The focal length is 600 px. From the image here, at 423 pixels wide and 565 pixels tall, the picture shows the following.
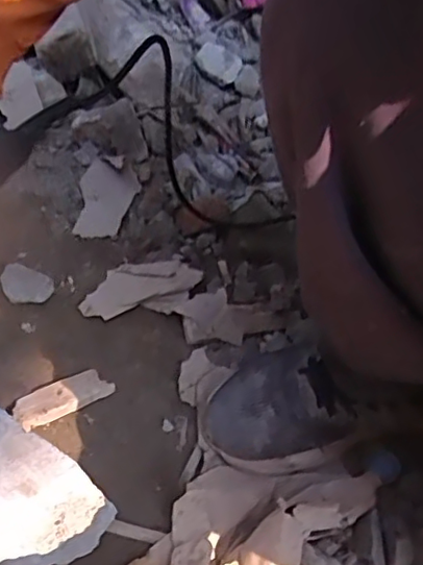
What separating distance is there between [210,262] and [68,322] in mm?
178

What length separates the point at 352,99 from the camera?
0.273m

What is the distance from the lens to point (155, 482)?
1.764ft

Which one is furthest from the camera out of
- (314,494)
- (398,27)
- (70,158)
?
(70,158)

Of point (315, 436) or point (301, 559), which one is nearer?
point (301, 559)

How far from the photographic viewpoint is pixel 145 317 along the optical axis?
0.654 metres

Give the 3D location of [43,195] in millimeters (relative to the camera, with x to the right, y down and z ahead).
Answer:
(-204, -103, 742)

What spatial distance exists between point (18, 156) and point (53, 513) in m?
0.296

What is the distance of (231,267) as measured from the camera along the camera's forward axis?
0.703m

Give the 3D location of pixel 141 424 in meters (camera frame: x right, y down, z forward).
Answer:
(-0.068, 0.139, 0.578)

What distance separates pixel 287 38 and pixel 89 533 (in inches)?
15.21

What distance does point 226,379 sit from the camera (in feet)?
1.997

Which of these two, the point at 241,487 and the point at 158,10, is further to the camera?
the point at 158,10

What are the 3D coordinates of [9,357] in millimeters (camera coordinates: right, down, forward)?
(-207, 75, 601)

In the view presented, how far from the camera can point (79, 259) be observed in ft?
2.280

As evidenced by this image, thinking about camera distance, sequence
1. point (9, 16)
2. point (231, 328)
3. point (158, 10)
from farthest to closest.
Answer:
1. point (158, 10)
2. point (231, 328)
3. point (9, 16)

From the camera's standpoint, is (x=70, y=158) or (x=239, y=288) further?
(x=70, y=158)

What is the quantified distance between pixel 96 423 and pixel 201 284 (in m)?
0.202

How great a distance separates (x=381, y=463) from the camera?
1.864 ft

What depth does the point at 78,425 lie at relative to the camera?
0.569 metres

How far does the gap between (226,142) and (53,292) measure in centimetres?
29.6

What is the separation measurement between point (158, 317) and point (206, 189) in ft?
0.627

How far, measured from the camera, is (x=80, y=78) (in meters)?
0.847
